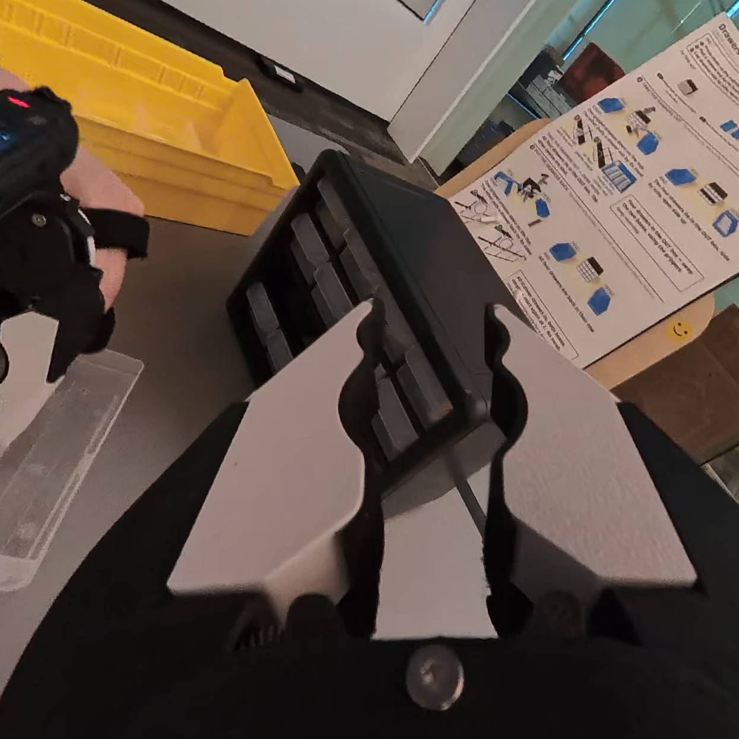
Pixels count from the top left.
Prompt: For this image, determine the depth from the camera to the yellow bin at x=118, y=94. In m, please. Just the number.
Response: 0.609

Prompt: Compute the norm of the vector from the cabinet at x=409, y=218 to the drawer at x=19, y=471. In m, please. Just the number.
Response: 0.320

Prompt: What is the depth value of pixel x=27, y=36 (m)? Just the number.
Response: 0.535

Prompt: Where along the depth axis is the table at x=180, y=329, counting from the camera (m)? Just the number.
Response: 0.487

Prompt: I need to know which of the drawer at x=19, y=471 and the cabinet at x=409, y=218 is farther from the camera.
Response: cabinet

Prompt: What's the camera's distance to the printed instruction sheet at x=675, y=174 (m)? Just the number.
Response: 0.474

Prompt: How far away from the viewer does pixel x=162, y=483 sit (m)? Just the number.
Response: 0.084

